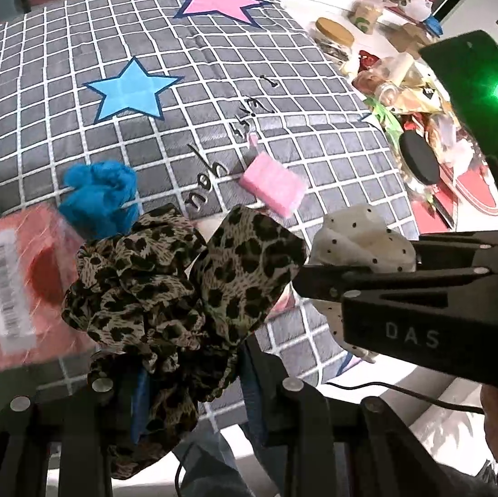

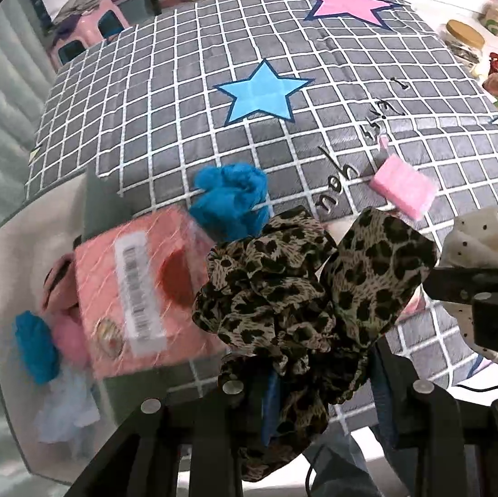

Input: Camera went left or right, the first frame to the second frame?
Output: left
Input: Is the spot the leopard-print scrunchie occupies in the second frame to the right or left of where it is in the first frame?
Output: right
